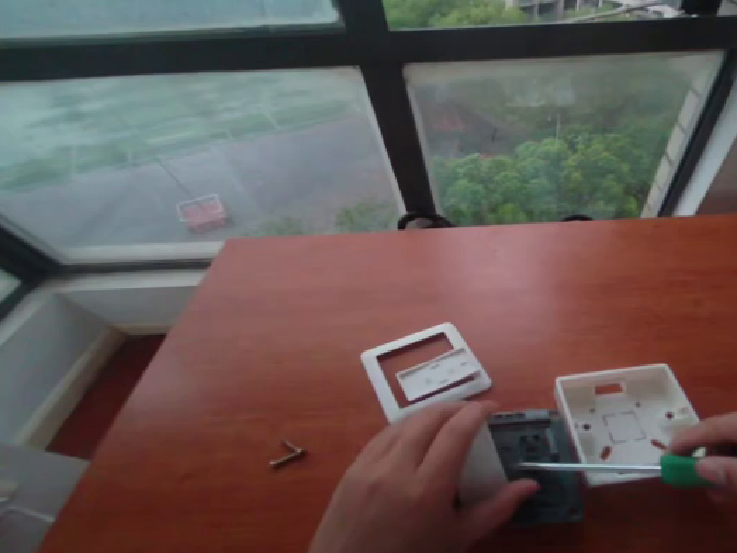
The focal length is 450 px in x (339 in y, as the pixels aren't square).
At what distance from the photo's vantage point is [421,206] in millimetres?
867

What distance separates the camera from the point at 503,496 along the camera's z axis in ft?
0.879

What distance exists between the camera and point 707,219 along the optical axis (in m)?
0.433

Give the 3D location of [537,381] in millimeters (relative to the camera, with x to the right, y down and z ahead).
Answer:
(135, 112, 349)

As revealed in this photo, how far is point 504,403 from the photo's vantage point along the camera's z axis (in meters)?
0.346

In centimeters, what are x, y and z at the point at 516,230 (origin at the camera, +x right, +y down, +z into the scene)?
(17.0, -6.9, 49.2)

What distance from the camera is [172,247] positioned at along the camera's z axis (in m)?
1.212

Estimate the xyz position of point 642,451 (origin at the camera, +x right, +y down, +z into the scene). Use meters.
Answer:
(0.191, 0.165, 0.293)

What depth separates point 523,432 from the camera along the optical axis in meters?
0.307

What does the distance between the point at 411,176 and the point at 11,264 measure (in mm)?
992

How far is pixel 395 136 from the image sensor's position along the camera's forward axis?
0.734 meters

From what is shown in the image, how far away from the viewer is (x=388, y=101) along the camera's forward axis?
2.192ft

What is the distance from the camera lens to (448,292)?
1.437ft
